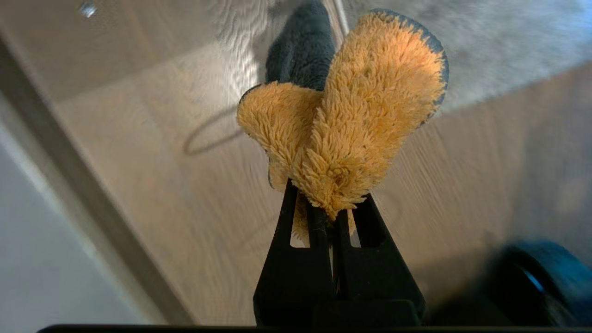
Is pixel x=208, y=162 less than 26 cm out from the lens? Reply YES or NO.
NO.
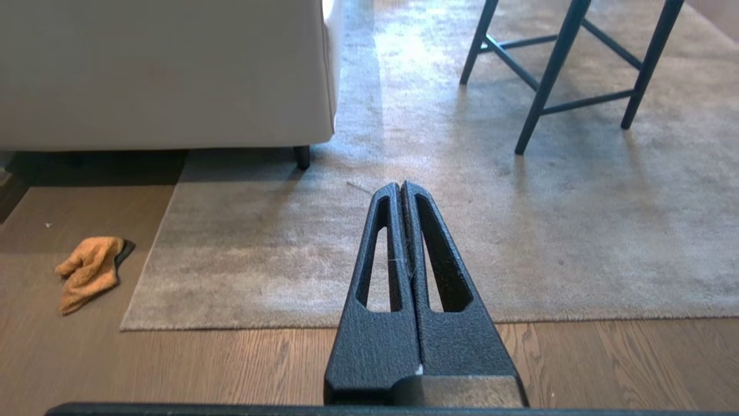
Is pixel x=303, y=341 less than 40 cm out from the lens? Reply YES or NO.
NO.
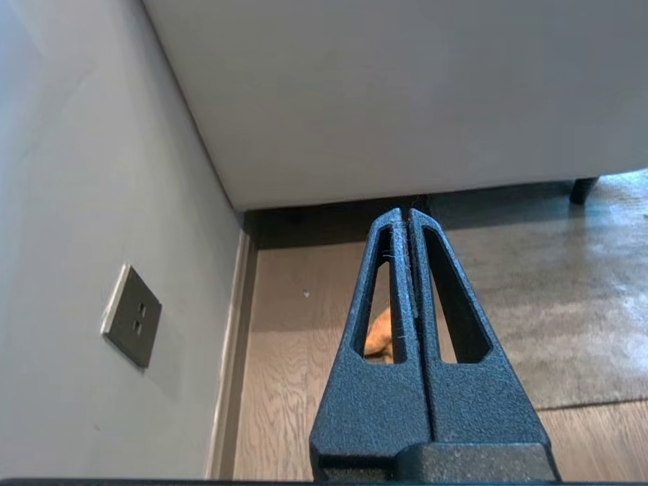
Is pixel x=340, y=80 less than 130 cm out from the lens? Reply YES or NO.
YES.
